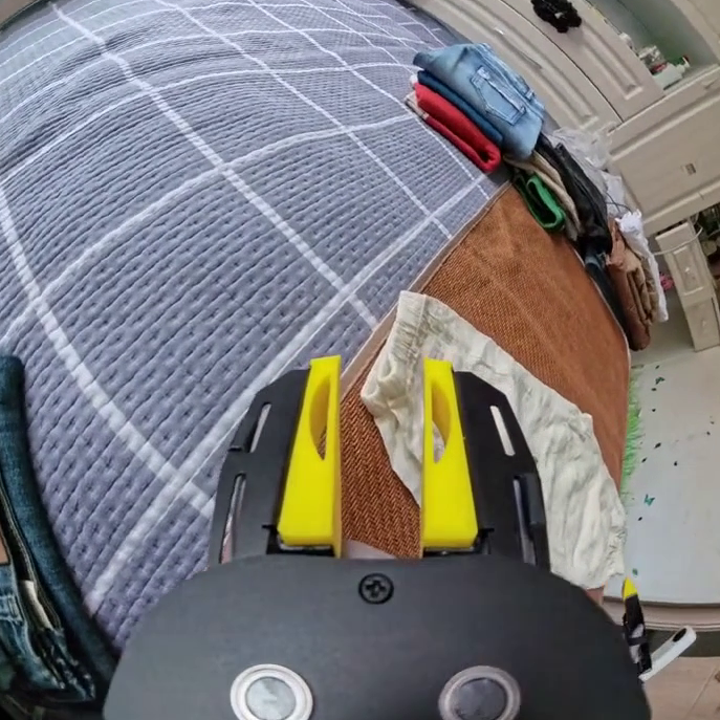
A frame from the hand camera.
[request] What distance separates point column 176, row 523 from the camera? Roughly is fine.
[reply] It's about 20 centimeters away.
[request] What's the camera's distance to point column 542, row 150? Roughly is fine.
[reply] 64 centimeters or so.
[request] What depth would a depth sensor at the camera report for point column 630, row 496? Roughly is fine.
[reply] 129 centimeters, roughly.
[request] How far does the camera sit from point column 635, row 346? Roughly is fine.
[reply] 84 centimeters or so.
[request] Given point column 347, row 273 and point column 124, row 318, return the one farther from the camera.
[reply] point column 347, row 273
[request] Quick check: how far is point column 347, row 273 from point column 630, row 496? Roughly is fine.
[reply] I'd say 225 centimeters.
